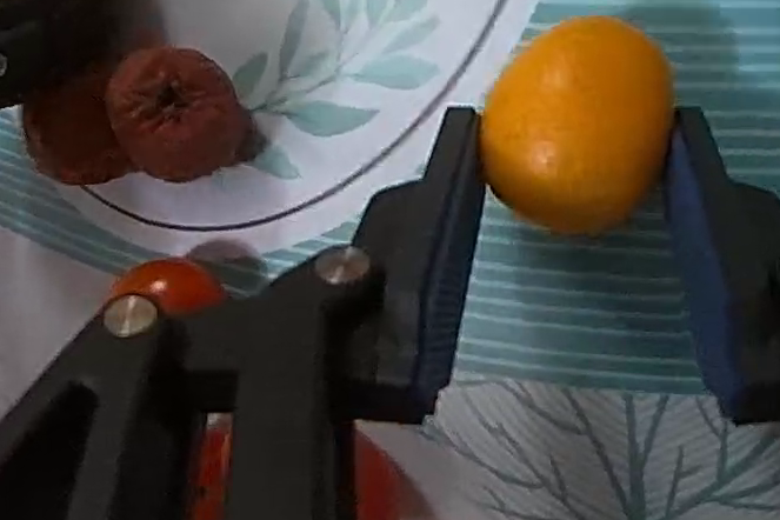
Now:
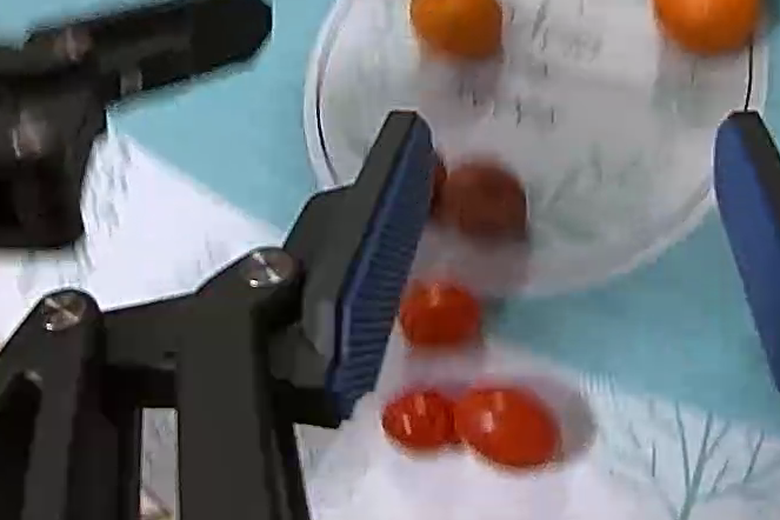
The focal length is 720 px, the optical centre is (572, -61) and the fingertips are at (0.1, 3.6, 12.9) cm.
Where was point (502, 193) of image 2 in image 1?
[188, 95]
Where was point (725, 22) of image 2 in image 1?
out of view
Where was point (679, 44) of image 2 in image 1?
out of view
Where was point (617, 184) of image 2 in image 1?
[366, 18]
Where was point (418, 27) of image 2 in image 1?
out of view
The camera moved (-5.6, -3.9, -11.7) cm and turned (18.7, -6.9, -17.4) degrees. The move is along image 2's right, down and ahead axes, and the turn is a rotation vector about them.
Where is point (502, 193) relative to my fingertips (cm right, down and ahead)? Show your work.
In image 1: (188, 95)
Lens distortion: too large to triangulate
Depth by eye ≈ 24.2 cm
Right of the camera ≈ -2.5 cm
Down from the camera ≈ 8.9 cm
From the fingertips = (right, down, depth) - fingertips = (-2.5, 8.9, 24.2) - (0.1, 3.6, 12.9) = (-2.6, 5.3, 11.3) cm
Is that point where the fingertips would close? no
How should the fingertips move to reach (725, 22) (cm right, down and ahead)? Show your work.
In image 1: out of view, so can't triangulate
Depth by eye ≈ 27.3 cm
Right of the camera = (x - centre x) · depth / focal length = (725 - 572) · 27.3 / 720 = 5.8 cm
Down from the camera = (y - centre y) · depth / focal length = (22 - (-61)) · 27.3 / 720 = 3.1 cm
From the fingertips = (right, down, depth) - fingertips = (5.8, 3.1, 27.3) - (0.1, 3.6, 12.9) = (5.7, -0.5, 14.4) cm
Is that point where the fingertips would close? no
